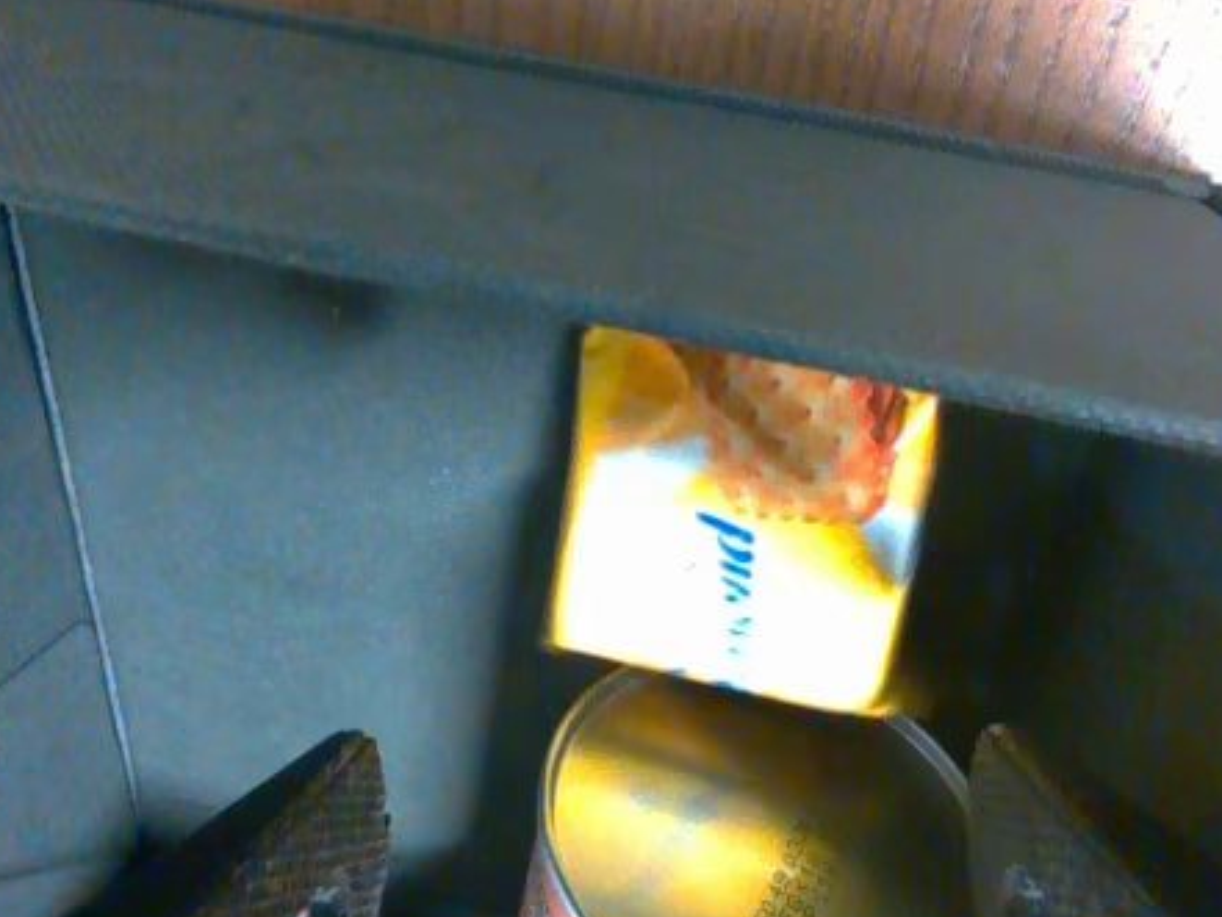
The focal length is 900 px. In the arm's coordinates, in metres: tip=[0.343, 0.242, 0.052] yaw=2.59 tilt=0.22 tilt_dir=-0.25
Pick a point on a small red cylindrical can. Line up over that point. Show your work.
Small red cylindrical can: pixel (730, 804)
Going straight down, the gripper lands at: (712, 621)
Gap right in the picture ≈ 0.004 m
Gap up in the picture ≈ -0.024 m
Picture right, in the arm's axes = (cos(yaw), sin(yaw)) = (cos(2.59), sin(2.59)) = (-0.852, 0.524)
Picture up, in the arm's axes = (-sin(yaw), cos(yaw)) = (-0.524, -0.852)
Move = gap right · picture right + gap up · picture up = 0.004 · (-0.852, 0.524) + (-0.024) · (-0.524, -0.852) = (0.009, 0.023) m
Target = tip + move = (0.343, 0.242) + (0.009, 0.023) = (0.352, 0.265) m
Length of the move = √(0.009² + 0.023²) = 0.025 m
Lined up to begin with (within 0.02 m)? 0.025 ≥ 0.02, so no
